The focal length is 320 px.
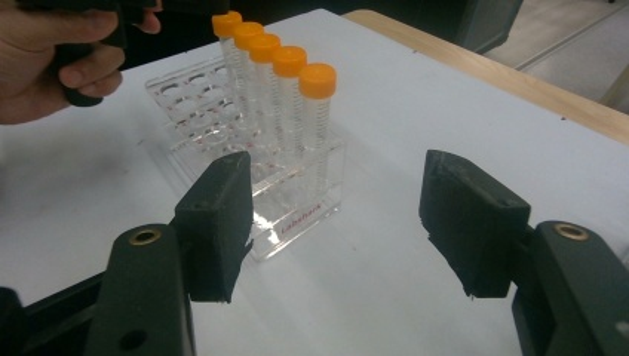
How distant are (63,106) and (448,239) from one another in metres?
0.287

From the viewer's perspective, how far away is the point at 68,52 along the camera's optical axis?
0.730 feet

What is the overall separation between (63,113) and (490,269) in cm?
42.6

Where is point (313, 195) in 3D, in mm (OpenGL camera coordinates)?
(0, -12, -229)

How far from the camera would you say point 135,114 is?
348mm

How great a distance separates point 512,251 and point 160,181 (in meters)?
0.276

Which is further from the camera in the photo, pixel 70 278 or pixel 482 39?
pixel 482 39

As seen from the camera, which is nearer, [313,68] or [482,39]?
[313,68]

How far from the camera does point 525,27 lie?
2.144 metres

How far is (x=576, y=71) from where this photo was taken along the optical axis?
1.763 metres

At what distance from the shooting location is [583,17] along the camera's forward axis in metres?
2.277

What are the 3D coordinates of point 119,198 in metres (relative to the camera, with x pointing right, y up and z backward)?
(-0.164, -0.017, -0.270)

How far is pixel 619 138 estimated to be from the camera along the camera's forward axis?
1.153 ft

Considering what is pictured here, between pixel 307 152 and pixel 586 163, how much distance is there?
0.274 metres

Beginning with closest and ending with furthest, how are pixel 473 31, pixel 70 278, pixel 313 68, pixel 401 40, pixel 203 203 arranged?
pixel 203 203
pixel 313 68
pixel 70 278
pixel 401 40
pixel 473 31

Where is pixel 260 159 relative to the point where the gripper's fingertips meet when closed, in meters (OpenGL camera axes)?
(-0.043, 0.018, -0.091)

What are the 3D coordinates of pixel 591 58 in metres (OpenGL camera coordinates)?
(1.616, 0.696, -1.868)

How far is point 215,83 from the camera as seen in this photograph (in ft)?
0.858

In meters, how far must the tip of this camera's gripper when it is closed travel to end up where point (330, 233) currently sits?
0.140

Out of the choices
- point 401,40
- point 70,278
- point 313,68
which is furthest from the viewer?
point 401,40

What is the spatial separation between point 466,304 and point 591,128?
0.300m

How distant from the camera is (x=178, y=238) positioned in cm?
7.3

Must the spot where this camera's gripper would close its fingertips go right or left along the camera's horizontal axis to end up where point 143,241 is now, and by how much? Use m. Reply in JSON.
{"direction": "left", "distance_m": 0.046}

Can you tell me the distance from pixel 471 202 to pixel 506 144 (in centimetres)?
28.3

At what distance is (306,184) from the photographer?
21.8 cm

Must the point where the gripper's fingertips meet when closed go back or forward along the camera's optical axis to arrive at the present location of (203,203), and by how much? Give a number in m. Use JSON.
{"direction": "back", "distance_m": 0.039}

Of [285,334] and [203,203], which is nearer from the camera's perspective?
[203,203]
